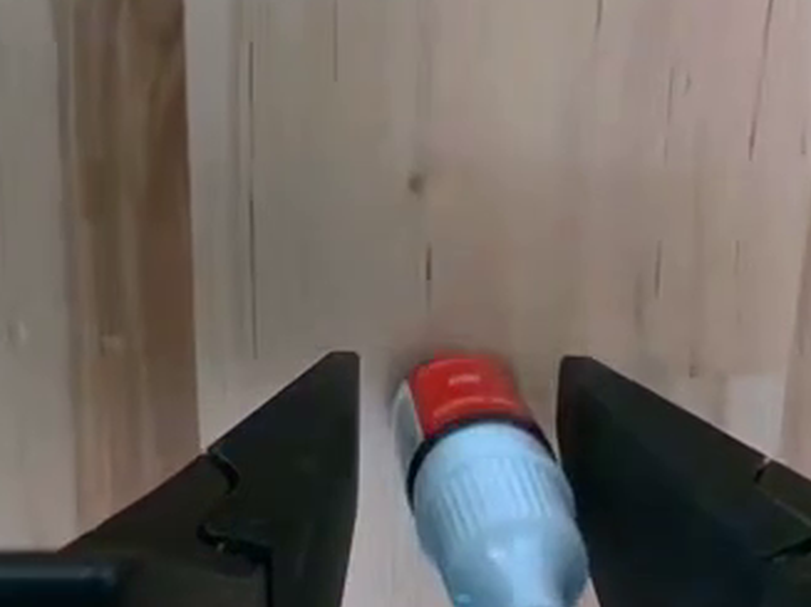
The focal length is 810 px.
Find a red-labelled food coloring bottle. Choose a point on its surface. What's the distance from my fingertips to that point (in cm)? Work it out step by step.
Where the fingertips would meet: at (474, 398), depth ≈ 11.0 cm
Red-labelled food coloring bottle: at (479, 499), depth ≈ 8.7 cm
Forward = object depth - fingertip depth = 8.7 - 11.0 = -2.3 cm
Right of the fingertips ≈ -0.1 cm
Down from the fingertips ≈ 0.7 cm
Distance = sqrt(forward^2 + right^2 + down^2) = sqrt((-2.3)^2 + (-0.1)^2 + 0.7^2) = 2.4 cm
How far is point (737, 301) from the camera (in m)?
0.119
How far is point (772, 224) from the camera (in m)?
0.117
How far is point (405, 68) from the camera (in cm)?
10.7
